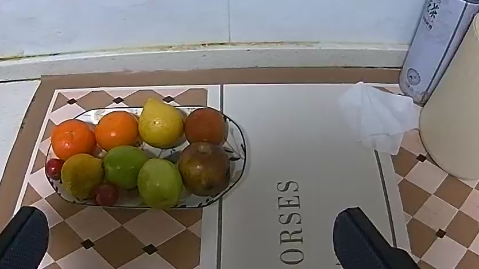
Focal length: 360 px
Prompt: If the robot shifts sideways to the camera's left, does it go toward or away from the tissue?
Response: away from

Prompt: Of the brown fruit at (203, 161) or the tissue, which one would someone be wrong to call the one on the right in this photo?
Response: the brown fruit

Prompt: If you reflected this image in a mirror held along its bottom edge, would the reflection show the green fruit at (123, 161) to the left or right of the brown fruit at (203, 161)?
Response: left

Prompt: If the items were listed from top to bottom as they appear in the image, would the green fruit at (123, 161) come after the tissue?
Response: yes

